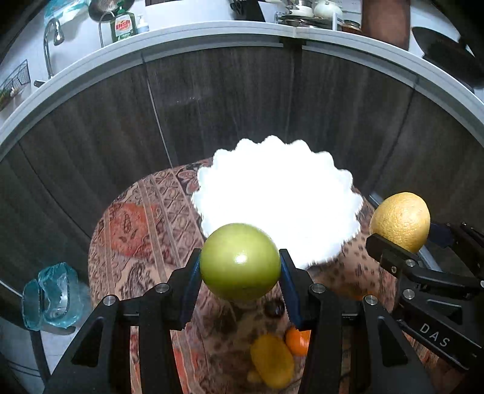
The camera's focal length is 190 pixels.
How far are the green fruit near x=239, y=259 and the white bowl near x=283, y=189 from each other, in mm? Approximately 294mm.
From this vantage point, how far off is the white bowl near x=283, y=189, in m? The white bowl near x=283, y=189 sits about 0.363m away.
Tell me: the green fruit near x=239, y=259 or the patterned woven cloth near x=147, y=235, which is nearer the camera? The green fruit is nearer.
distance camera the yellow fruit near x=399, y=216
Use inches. 3.7in or so.
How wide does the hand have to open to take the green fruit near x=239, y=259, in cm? Around 4.4cm, I'd say.
